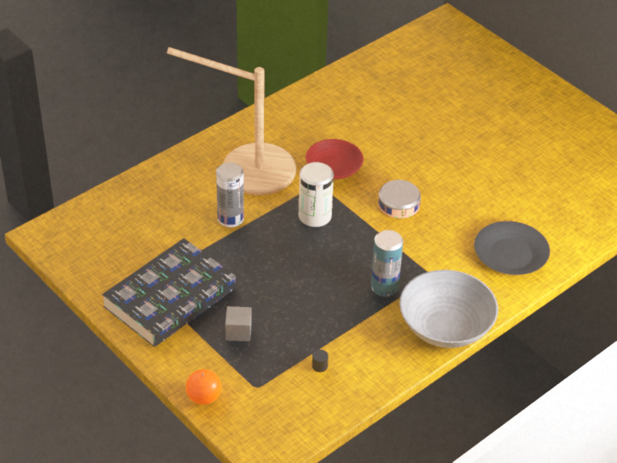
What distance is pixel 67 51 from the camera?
4661 millimetres

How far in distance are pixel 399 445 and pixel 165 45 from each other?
1.75m

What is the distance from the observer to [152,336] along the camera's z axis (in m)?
2.62

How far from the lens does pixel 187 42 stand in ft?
15.45

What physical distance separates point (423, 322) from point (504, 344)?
3.861 ft

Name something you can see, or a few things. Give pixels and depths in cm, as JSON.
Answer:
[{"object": "can", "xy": [386, 263], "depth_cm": 266.6}]

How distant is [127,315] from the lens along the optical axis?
2647mm

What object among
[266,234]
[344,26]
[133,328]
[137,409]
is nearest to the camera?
[133,328]

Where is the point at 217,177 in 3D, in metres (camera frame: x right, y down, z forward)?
(-0.176, -0.105, 2.774)

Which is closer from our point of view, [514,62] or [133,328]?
[133,328]

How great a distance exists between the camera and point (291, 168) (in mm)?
2966

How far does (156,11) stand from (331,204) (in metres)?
2.17

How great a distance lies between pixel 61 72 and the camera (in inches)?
180.49

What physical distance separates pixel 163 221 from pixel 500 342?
1.29 meters

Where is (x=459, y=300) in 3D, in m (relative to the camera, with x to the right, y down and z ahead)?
(0.286, 0.131, 2.713)

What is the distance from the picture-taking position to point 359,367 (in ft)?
8.56

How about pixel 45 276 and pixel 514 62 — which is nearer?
pixel 45 276

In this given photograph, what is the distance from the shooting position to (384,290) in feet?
8.92
